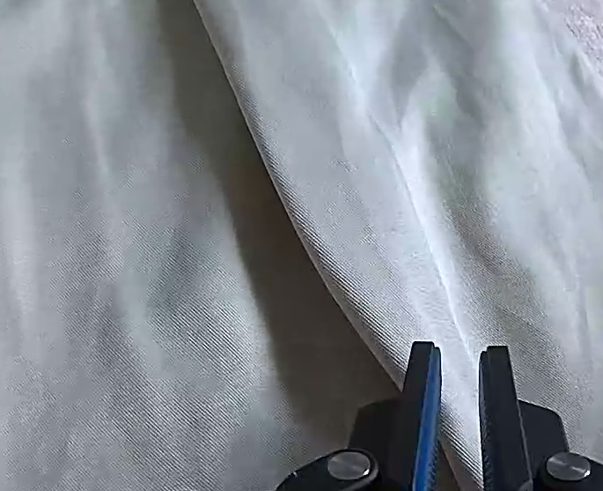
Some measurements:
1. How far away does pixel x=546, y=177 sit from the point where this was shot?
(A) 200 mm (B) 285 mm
(A) 200 mm
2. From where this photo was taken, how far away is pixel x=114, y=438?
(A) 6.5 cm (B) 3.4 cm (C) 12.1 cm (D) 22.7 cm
(C) 12.1 cm
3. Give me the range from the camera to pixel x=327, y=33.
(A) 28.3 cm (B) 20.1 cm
(B) 20.1 cm
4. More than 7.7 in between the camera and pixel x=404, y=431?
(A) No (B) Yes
(A) No
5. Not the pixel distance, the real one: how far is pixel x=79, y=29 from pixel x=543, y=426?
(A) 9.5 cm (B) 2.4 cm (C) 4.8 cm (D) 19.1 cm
(D) 19.1 cm
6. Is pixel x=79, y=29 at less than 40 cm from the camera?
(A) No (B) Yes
(B) Yes
